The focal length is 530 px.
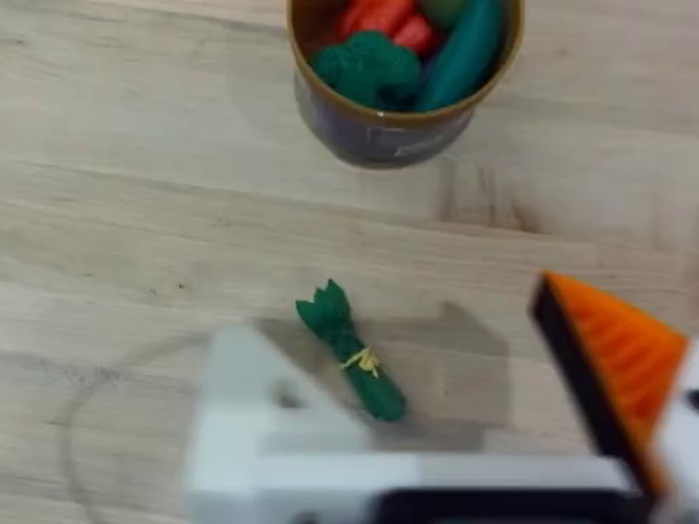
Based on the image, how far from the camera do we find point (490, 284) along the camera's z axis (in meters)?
0.39

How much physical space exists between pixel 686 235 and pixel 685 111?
0.317ft

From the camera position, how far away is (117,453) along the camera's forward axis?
0.35m

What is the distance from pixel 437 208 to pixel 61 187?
279 mm

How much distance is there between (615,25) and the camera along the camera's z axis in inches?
16.94

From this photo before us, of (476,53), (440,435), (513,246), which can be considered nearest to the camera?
(476,53)

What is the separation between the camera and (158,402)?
0.36m

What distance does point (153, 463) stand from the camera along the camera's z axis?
352 millimetres

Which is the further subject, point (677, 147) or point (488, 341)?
point (677, 147)

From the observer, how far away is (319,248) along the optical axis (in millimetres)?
383

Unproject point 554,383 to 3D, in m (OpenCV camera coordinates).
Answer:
(0.141, 0.084, 0.376)

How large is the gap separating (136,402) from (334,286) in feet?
0.52

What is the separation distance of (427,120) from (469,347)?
0.532 ft

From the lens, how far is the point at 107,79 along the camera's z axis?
399 millimetres

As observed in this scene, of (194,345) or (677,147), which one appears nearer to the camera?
(194,345)

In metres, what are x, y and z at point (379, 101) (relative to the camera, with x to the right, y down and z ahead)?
(0.018, -0.099, 0.328)

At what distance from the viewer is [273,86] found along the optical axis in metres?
0.41

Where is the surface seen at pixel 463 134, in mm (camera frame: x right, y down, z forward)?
(86, -96, 407)

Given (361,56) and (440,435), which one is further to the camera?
(440,435)

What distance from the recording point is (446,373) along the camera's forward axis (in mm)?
373

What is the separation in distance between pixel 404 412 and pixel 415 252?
0.11 meters

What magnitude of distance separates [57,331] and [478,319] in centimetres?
29.8

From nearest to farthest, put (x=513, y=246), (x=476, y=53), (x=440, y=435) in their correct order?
(x=476, y=53) < (x=440, y=435) < (x=513, y=246)
